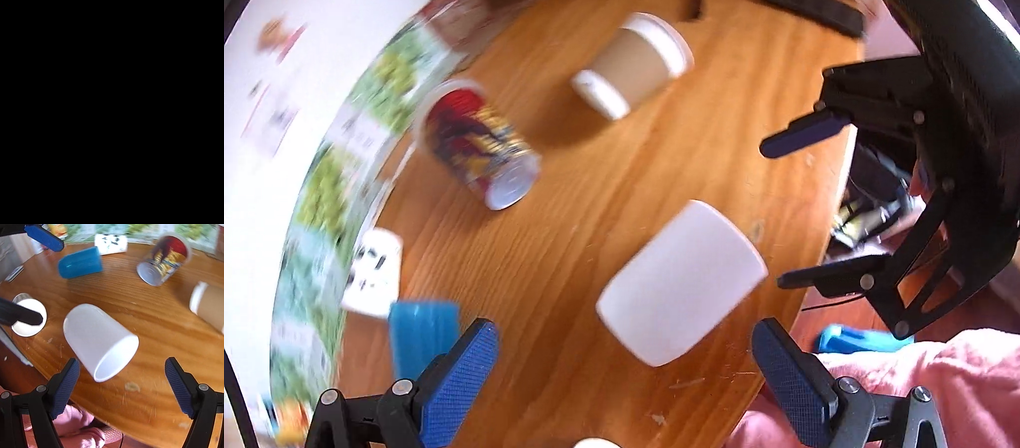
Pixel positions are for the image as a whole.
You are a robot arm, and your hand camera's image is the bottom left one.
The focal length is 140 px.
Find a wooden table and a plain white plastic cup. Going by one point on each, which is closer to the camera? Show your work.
Wooden table: pixel (166, 316), depth ≈ 21.3 cm
Plain white plastic cup: pixel (98, 339), depth ≈ 13.4 cm
Compare the depths: 13.4 < 21.3
Answer: plain white plastic cup
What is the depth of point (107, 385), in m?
0.159
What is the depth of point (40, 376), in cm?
89.2
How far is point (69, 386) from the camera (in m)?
0.088
